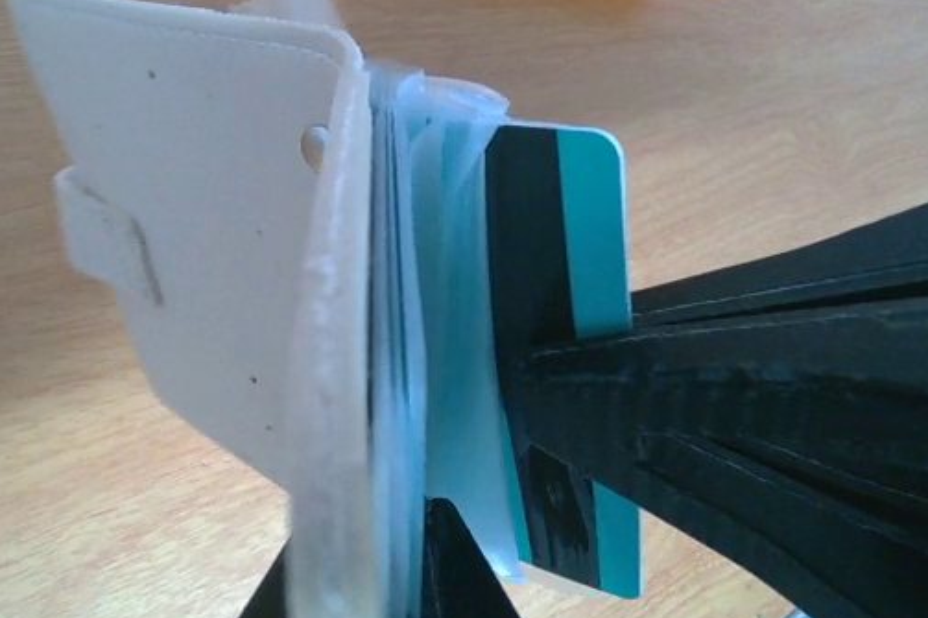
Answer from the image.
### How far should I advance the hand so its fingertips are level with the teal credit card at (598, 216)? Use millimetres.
9 mm

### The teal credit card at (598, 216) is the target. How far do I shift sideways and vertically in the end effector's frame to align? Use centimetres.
right: 2.5 cm, then up: 4.2 cm

